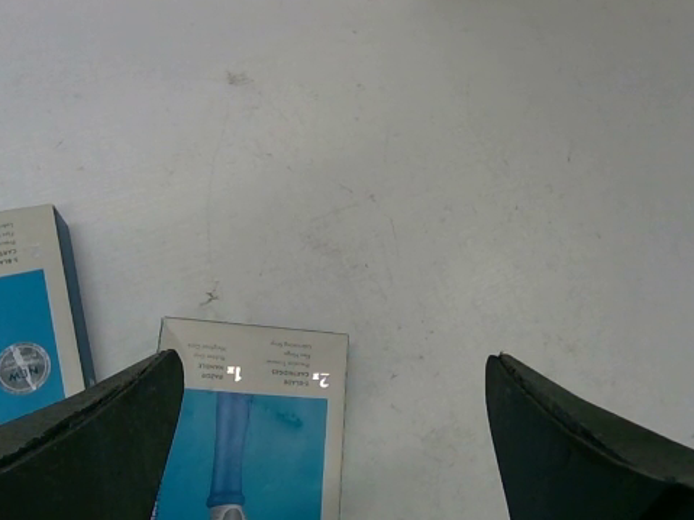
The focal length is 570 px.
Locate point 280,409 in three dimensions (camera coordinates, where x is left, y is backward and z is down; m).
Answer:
(0.038, -0.325, 0.086)

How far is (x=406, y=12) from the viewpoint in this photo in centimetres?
48.8

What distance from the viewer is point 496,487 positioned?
0.366 m

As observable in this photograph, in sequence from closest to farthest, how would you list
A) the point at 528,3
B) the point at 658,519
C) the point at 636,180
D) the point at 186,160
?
1. the point at 658,519
2. the point at 186,160
3. the point at 636,180
4. the point at 528,3

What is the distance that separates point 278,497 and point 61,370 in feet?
0.455

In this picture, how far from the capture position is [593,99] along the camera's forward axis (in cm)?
49.8

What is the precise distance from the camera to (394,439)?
1.194ft

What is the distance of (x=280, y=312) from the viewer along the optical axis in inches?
14.92

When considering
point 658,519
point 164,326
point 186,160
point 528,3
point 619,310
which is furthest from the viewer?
point 528,3

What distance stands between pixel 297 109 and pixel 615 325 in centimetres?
29.0

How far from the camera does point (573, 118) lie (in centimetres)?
48.6

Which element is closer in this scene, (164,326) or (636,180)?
(164,326)

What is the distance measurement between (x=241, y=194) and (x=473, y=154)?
184mm

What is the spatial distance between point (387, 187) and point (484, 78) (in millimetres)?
139

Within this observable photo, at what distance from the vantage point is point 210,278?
37.8cm

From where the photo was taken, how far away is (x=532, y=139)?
0.469 m

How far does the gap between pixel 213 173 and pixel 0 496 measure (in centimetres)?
34.7

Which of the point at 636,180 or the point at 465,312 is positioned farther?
the point at 636,180

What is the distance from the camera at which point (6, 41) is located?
40.8cm

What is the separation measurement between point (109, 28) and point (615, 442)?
1.476ft

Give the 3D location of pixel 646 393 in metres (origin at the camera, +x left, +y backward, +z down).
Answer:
(-0.222, -0.411, 0.099)

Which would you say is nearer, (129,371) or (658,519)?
(658,519)

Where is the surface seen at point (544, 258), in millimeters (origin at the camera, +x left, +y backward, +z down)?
(-150, -433, -1)
